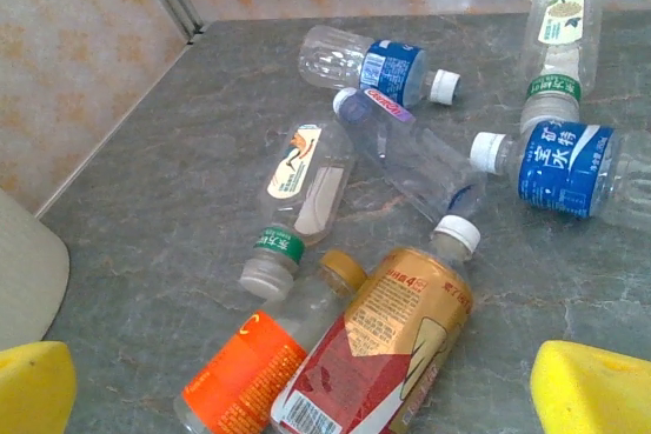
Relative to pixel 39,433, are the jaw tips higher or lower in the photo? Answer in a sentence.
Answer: The jaw tips are higher in the photo.
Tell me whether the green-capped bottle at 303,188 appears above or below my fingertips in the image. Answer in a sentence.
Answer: The green-capped bottle at 303,188 appears above the fingertips in the image.
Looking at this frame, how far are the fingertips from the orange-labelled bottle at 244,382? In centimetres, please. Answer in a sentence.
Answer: Measured at the fingertips, my distance to the orange-labelled bottle at 244,382 is 22.3 centimetres.
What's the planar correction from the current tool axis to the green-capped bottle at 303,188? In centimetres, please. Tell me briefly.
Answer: Go 0.1 centimetres to the right and 9.3 centimetres down.
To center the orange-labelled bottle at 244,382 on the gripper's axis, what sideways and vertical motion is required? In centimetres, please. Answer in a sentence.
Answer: The gripper should go 3.7 centimetres to the left and 16.8 centimetres down.
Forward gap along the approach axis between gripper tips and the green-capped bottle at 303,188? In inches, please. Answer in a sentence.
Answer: In the pointing direction, the distance still to close between the jaws and the green-capped bottle at 303,188 is 10.8 inches.
